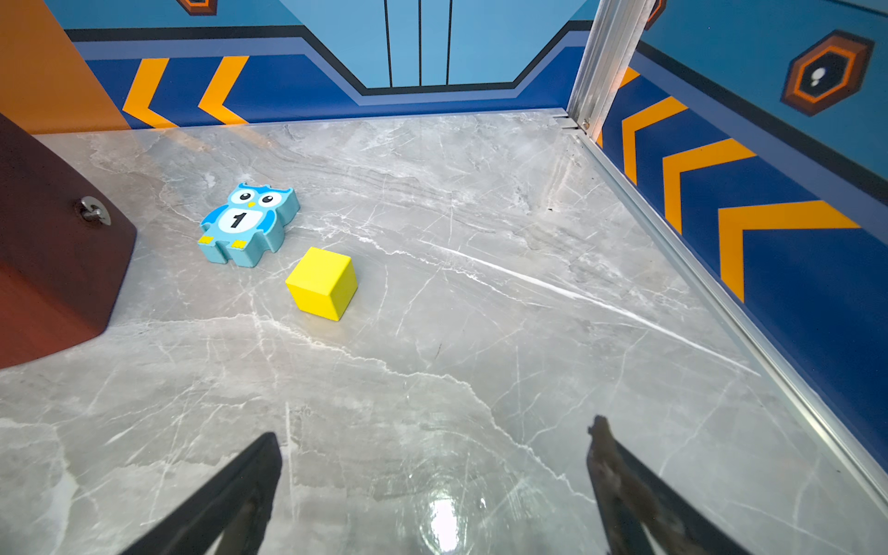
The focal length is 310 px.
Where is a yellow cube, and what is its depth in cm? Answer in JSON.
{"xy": [323, 282], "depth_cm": 18.6}
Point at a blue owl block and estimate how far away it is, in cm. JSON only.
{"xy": [247, 223], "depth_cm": 23.0}
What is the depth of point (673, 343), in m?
0.200
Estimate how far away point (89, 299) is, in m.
0.188
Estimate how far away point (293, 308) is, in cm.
20.8
